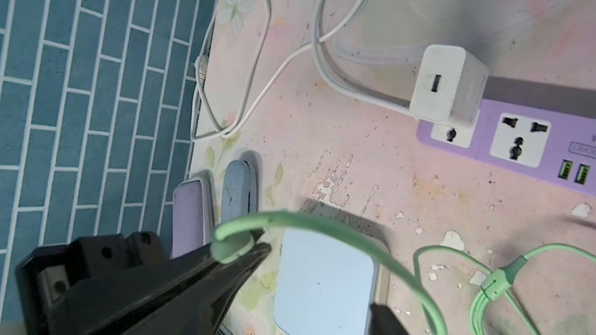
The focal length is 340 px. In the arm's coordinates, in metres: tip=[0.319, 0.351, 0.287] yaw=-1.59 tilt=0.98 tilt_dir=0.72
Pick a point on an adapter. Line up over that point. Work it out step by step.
Adapter: at (448, 84)
Spot straight below the gripper: (517, 243)
Error right in the picture ≈ -0.013 m
Error up in the picture ≈ 0.111 m
Picture right, in the arm's axes = (cos(yaw), sin(yaw)) = (cos(-1.59), sin(-1.59)) = (-0.019, -1.000)
Picture up, in the arm's axes = (-sin(yaw), cos(yaw)) = (1.000, -0.019)
Move = error right * picture right + error up * picture up = -0.013 * (-0.019, -1.000) + 0.111 * (1.000, -0.019) = (0.111, 0.011) m
Target = tip + move = (0.319, 0.351) + (0.111, 0.011) = (0.430, 0.362) m
Distance to move = sqrt(0.111^2 + 0.011^2) = 0.112 m
Lined up before moving (within 0.02 m)? 0.112 >= 0.02, so no
